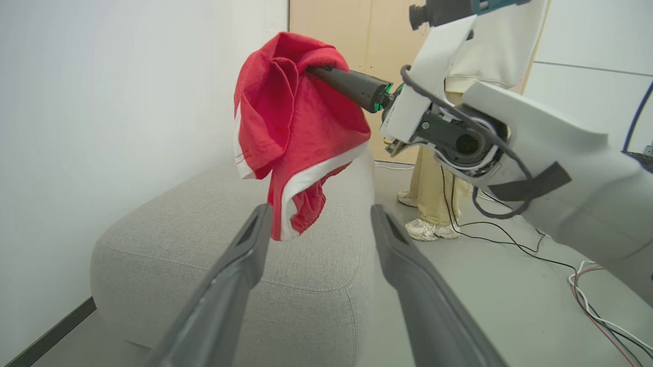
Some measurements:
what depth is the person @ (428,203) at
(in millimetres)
approx. 1150 millimetres

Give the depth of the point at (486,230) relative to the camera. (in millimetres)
approx. 1258 millimetres

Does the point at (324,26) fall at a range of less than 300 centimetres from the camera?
yes

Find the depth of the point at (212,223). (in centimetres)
approx. 47.8 centimetres

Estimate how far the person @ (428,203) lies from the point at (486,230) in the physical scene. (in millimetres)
approx. 392 millimetres

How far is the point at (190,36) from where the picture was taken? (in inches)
approx. 32.4 inches

